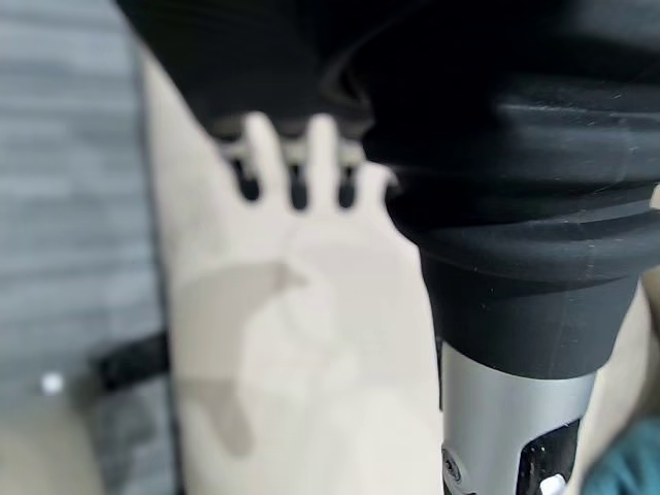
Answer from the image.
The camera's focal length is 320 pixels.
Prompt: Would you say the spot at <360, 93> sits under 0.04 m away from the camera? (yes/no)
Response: no

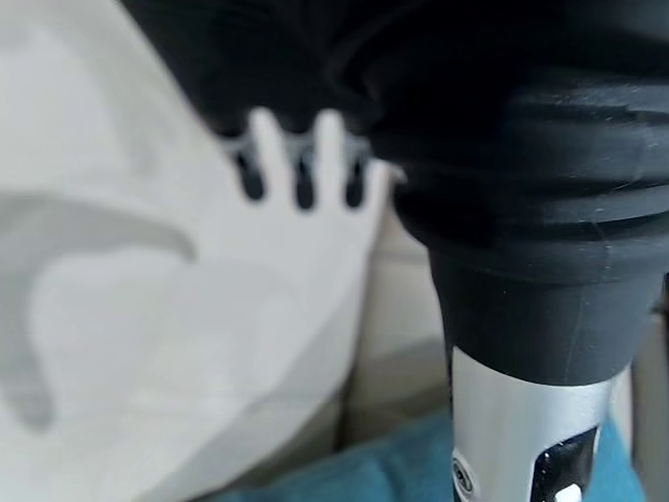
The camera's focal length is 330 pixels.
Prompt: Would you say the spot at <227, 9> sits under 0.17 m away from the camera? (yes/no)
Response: yes

